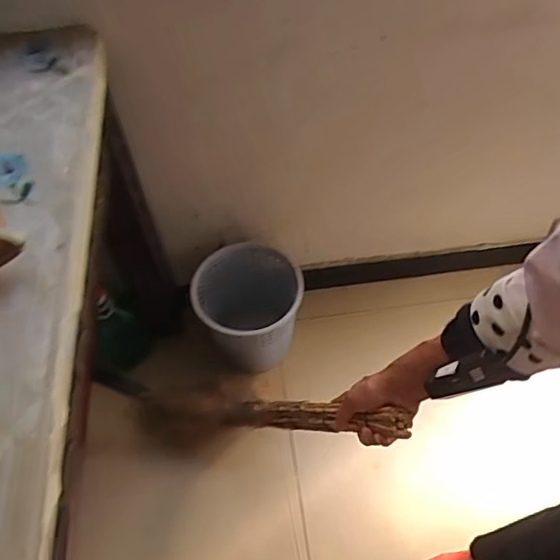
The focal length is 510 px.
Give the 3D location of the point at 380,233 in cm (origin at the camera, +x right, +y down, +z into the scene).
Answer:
(23.9, -11.1, 121.2)

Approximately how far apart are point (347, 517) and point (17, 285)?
878 mm

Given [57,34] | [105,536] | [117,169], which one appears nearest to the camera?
[57,34]

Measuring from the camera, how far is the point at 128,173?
2.741 ft

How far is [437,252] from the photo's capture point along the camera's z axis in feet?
4.199

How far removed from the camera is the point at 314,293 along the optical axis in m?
1.329

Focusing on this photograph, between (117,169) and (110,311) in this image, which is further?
(110,311)

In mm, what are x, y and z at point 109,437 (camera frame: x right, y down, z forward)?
(-356, 329, 1057)

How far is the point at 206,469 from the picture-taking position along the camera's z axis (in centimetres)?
109.5

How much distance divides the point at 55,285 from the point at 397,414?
0.385m

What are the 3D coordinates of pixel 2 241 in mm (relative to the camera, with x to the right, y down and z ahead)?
(-245, -34, 448)

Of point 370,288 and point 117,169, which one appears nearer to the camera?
point 117,169

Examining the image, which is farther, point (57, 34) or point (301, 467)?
point (301, 467)

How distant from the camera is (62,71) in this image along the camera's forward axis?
63.8 cm

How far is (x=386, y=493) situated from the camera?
1100 millimetres

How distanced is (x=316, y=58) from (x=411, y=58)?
0.548ft

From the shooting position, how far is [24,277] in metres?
0.471

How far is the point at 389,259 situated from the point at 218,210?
465 millimetres

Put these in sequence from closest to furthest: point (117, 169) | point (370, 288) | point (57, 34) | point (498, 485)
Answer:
1. point (57, 34)
2. point (117, 169)
3. point (498, 485)
4. point (370, 288)

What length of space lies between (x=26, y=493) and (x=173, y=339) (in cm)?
76.1

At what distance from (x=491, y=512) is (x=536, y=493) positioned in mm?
102

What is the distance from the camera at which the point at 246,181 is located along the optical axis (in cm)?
102.5

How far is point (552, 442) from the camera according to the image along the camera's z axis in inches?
42.71
